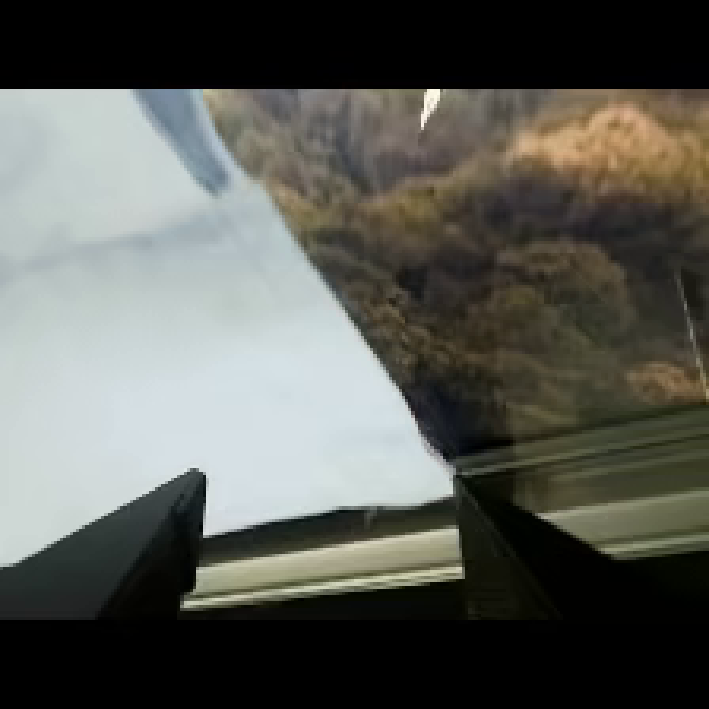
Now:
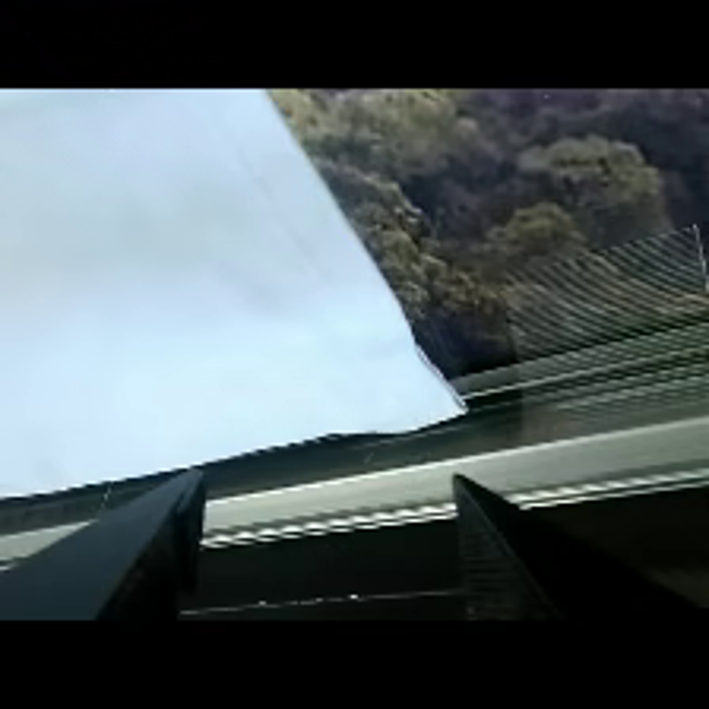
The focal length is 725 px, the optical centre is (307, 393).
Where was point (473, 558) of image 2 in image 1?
on the gripper
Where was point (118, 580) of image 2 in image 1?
on the gripper
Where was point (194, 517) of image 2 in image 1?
on the gripper
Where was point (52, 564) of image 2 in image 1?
on the gripper
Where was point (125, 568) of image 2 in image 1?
on the gripper
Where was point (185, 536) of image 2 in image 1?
on the gripper
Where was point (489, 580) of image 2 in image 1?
on the gripper
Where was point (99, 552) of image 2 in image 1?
on the gripper
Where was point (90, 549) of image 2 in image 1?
on the gripper
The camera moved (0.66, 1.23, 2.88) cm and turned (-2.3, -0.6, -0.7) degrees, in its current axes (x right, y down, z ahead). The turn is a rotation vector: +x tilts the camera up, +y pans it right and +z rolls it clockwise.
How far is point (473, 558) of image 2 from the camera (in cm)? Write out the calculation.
Match in image 1: it moves with the camera, so can't triangulate
Estimated depth ~ 15.2 cm
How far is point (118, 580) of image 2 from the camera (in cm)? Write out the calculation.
Match in image 1: it moves with the camera, so can't triangulate
Estimated depth ~ 11.3 cm
